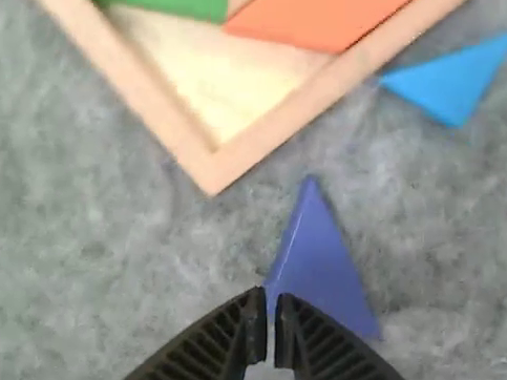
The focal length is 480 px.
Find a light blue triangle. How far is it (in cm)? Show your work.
Pixel: (452, 78)
Edge pixels: (447, 53), (468, 116)
Size in the image = sqrt((468 - 447)**2 + (116 - 53)**2) = 66 px
Actual size ~ 2.1 cm
Depth = focal length * actual size / size in the image = 480 * 2.1 / 66 = 15.3 cm
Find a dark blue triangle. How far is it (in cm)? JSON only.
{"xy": [321, 267], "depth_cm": 16.0}
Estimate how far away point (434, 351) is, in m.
0.190
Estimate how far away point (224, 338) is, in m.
0.105
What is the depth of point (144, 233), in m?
0.149
